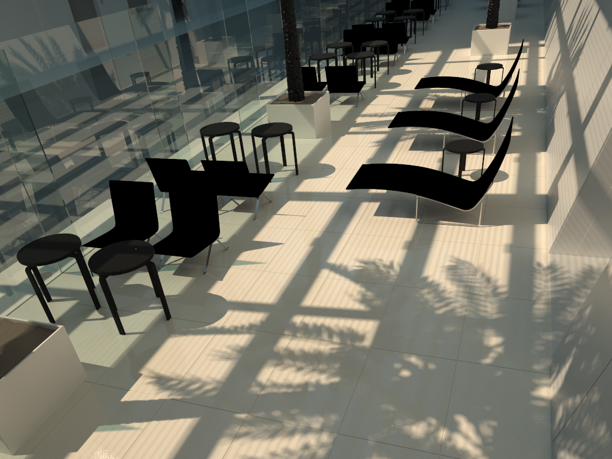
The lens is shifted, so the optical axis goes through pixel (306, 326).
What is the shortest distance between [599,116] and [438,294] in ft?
8.89

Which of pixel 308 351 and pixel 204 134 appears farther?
pixel 204 134

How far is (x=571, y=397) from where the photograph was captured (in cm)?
390

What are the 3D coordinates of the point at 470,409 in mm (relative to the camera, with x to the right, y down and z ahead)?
(1374, 697, 4365)

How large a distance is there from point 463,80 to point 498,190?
16.1ft

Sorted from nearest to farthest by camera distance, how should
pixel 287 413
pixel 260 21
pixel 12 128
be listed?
pixel 287 413
pixel 12 128
pixel 260 21

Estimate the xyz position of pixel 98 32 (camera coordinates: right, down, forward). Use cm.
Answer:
(-276, -391, 693)

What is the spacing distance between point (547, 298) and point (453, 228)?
184 cm

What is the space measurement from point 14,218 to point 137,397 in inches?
116

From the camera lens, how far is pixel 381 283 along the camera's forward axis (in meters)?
6.01

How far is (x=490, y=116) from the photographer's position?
1046 centimetres

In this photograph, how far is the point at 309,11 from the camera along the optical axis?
44.6 ft

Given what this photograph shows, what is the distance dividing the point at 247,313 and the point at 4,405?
98.2 inches

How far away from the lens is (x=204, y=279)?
21.1ft

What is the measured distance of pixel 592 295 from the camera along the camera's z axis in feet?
13.7

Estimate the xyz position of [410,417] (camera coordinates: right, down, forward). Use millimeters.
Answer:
(872, 761, 4357)

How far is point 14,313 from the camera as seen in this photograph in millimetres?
6214

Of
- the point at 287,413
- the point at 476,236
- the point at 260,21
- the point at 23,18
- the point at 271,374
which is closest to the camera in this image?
the point at 287,413

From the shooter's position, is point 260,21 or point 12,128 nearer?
point 12,128

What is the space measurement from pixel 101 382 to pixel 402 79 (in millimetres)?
11882

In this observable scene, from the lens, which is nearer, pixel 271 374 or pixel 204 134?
pixel 271 374

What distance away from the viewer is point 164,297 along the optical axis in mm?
5673

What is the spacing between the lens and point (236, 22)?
9.73 meters
